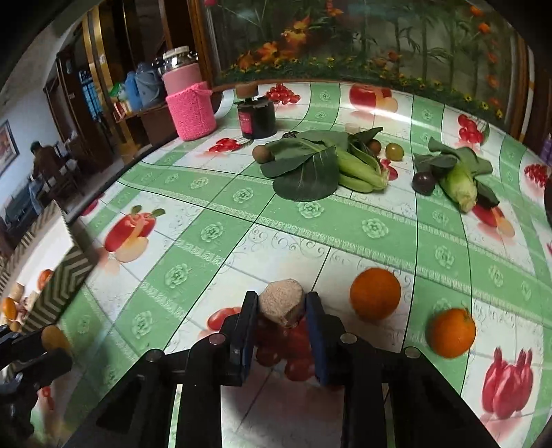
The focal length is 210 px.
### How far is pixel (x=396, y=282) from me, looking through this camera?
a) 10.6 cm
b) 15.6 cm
a

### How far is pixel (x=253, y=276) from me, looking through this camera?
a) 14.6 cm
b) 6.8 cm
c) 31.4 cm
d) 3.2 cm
a

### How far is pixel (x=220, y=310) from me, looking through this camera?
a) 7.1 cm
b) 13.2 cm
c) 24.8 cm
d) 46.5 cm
b

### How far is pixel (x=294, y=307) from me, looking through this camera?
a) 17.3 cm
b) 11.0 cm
b

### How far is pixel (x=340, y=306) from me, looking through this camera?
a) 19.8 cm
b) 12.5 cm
b

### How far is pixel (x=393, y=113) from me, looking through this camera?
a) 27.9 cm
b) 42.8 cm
a

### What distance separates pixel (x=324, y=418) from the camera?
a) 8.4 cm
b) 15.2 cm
a

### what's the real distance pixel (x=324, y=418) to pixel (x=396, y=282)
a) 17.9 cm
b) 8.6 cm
b

